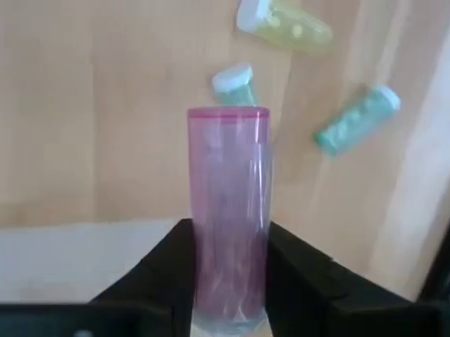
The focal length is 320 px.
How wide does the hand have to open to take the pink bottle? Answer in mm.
21

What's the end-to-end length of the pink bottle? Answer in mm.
61

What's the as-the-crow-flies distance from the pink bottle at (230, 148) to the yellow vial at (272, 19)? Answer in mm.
152

